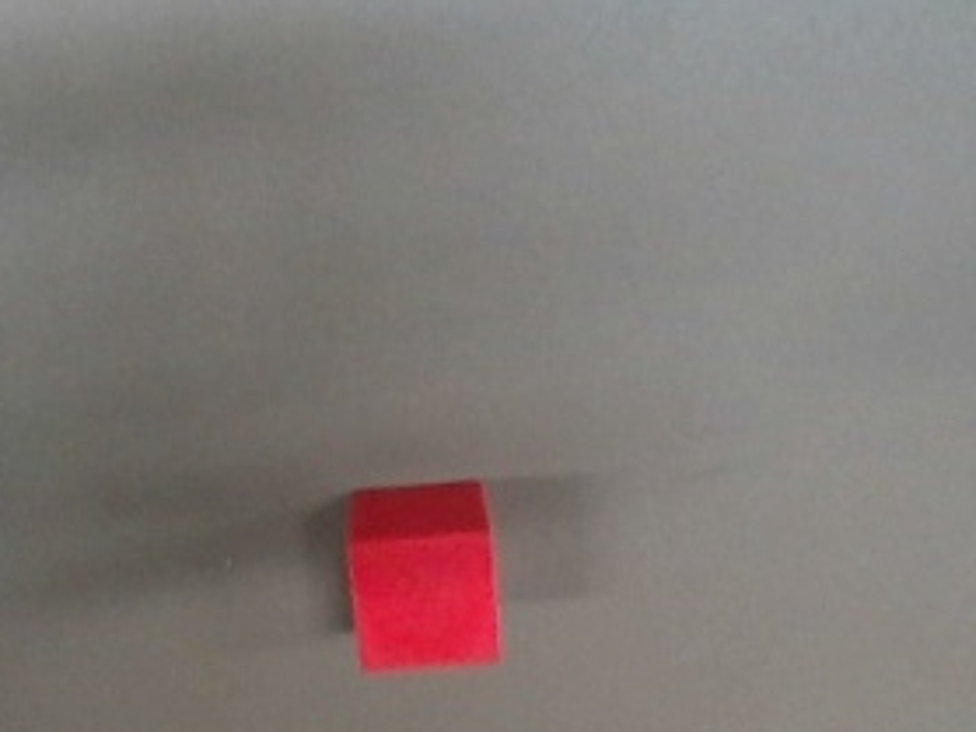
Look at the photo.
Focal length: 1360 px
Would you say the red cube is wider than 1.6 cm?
Yes.
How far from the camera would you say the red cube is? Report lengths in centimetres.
32.9 cm.
